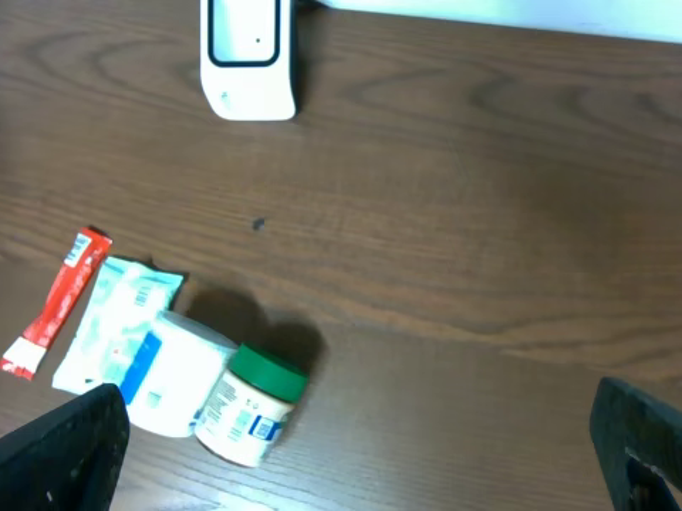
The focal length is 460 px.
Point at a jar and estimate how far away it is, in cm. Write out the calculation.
Location: (249, 412)
Edges: (221, 456), (276, 358)
Size in pixels = √((276 − 221)² + (456 − 358)²) = 112 px
Physical size ≈ 8.7 cm
Distance from the camera = focal length × physical size / size in pixels = 460 × 8.7 / 112 = 35.7 cm
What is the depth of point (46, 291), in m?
0.475
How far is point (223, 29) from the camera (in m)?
0.443
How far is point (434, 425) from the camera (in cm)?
41.1
